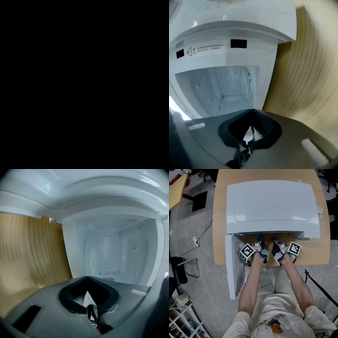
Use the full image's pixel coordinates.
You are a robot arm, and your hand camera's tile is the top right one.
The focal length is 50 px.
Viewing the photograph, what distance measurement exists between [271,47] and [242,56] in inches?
1.78

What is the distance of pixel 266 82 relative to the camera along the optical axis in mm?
100

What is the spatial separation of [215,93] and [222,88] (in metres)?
0.075

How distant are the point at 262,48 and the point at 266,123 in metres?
0.110

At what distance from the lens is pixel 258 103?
0.427 ft

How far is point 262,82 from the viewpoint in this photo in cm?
9.7

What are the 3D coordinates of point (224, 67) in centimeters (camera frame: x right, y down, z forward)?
(-18.1, -10.4, 29.6)

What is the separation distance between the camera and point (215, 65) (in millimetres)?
62

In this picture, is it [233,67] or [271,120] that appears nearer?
[271,120]

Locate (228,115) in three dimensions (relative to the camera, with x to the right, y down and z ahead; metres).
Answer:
(-0.038, 0.048, 0.069)

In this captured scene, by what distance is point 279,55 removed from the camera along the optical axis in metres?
0.092

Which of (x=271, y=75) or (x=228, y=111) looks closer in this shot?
(x=271, y=75)

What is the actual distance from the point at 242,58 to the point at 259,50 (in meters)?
0.027

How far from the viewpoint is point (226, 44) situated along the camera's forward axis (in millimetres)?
53

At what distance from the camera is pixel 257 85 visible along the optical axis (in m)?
0.100

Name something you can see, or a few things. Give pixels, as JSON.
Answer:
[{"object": "turntable plate", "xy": [248, 85]}]

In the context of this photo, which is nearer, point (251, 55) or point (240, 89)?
point (251, 55)

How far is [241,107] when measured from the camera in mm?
341
